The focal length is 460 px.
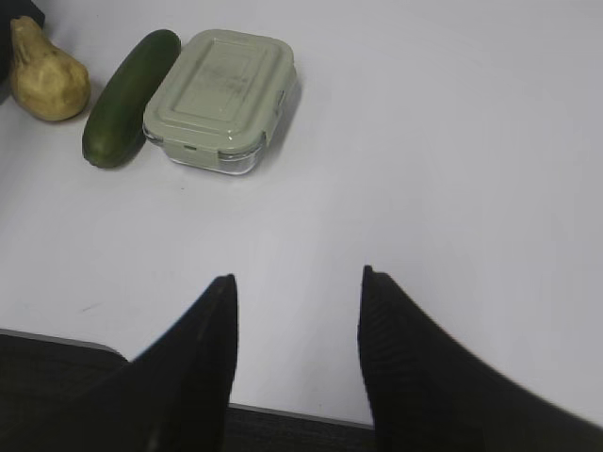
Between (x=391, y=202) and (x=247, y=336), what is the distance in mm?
163

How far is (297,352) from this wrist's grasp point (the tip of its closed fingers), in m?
0.22

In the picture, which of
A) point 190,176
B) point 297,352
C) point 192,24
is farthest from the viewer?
point 192,24

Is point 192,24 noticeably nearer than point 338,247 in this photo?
No

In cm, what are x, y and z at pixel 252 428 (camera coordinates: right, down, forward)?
(-3.3, 14.3, 30.3)

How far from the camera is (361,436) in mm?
302

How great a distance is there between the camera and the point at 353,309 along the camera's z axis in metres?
0.34

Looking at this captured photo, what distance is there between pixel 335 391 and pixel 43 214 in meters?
0.28

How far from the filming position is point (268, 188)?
405 millimetres

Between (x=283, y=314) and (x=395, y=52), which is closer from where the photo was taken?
(x=283, y=314)

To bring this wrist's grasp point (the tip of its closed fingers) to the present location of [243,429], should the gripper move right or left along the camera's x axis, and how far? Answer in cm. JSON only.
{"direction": "left", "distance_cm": 3.8}

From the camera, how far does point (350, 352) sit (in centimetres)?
32.7

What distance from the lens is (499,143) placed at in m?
0.43

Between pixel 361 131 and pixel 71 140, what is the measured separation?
27.3cm

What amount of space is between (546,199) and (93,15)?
51.8 cm

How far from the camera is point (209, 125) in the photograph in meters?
0.36

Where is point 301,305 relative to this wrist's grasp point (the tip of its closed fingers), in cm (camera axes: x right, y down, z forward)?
(-0.1, 4.7, 22.5)

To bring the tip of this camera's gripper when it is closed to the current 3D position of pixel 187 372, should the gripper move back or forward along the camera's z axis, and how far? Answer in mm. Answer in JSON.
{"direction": "back", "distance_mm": 46}

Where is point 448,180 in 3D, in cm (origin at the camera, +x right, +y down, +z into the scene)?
(12.8, -2.5, 40.8)

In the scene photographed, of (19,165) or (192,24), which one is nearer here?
(19,165)

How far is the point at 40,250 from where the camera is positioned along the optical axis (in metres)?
0.37

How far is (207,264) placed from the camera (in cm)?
36.5

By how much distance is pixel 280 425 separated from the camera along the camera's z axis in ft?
1.00

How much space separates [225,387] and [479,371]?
0.06 meters

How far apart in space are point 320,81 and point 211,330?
42.1cm

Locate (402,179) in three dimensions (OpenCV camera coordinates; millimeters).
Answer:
(88, -26, 409)

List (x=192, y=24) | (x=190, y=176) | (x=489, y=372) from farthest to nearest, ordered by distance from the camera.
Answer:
1. (x=192, y=24)
2. (x=190, y=176)
3. (x=489, y=372)
